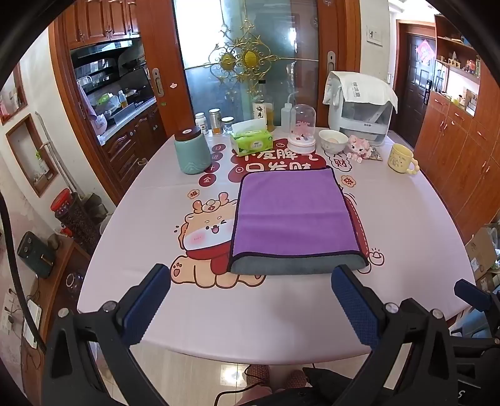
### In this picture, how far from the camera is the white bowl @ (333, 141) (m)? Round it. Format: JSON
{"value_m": 0.63}

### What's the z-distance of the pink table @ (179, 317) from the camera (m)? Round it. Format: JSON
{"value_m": 0.31}

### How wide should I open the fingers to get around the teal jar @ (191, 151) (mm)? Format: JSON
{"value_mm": 106}

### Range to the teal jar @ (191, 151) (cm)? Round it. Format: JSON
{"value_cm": 55}

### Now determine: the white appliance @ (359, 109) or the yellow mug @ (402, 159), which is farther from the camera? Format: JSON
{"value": "white appliance"}

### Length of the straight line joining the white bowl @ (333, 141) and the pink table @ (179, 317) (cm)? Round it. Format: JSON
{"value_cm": 72}

